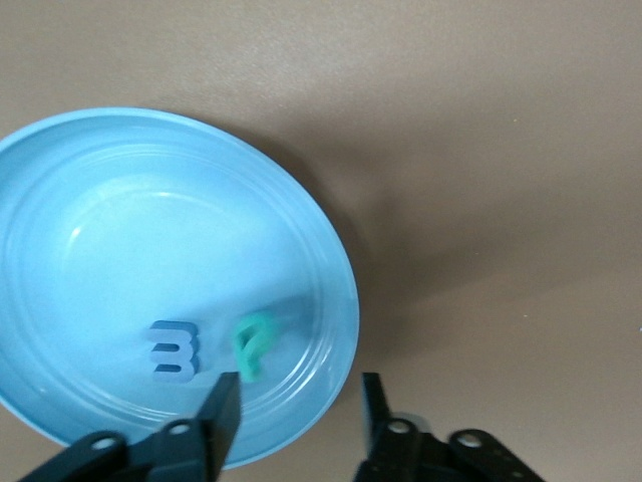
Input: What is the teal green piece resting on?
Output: The teal green piece is resting in the round blue dish.
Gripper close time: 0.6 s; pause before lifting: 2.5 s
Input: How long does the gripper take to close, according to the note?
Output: 0.6 s
Input: Tell me which of the spot at pixel (436, 326) and the spot at pixel (473, 66) is more distant from the lens.
Output: the spot at pixel (436, 326)
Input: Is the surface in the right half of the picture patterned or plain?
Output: It's a plain beige-brown surface with a few tiny pale specks and a soft shadow across it.
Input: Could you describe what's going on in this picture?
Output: A round, light blue plastic dish sits on a beige-brown surface with two small letter-like pieces in it, one periwinkle and one teal green. Two black gripper fingers reach in from the bottom edge, and soft shadows fall to the right of the dish.
